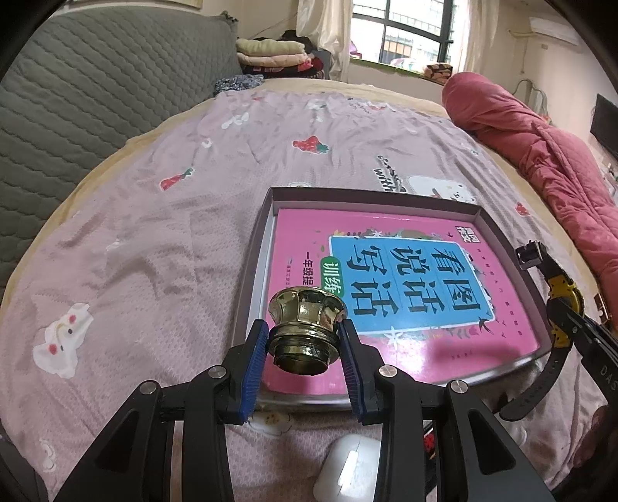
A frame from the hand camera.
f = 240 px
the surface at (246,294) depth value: 17.6 cm
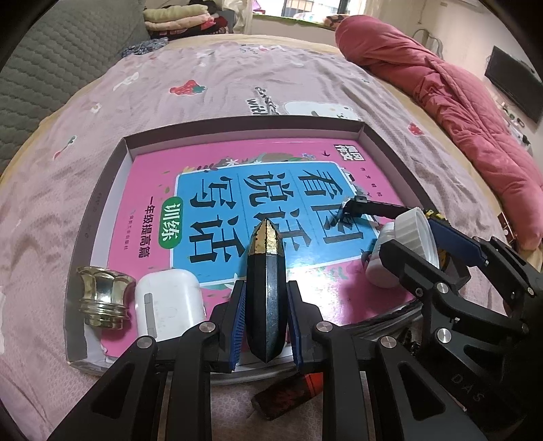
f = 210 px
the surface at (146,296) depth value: 10.2 cm
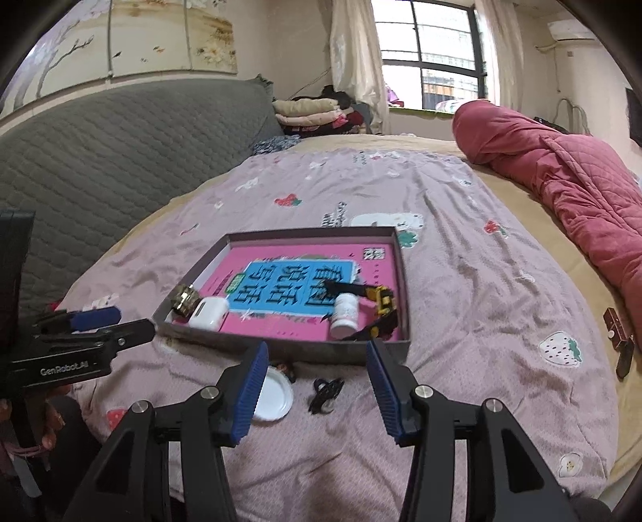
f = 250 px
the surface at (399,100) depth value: 252.2 cm
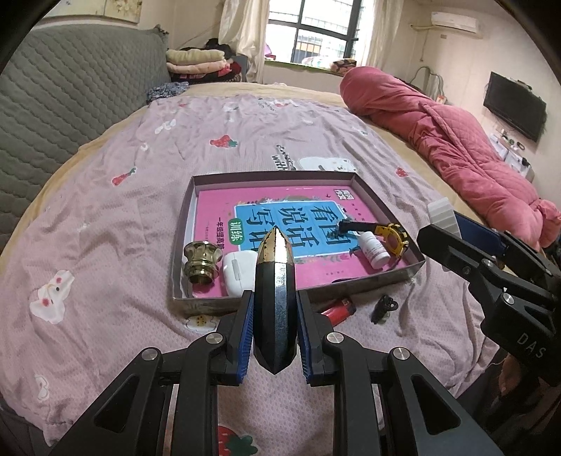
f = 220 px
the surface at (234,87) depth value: 117.5 cm
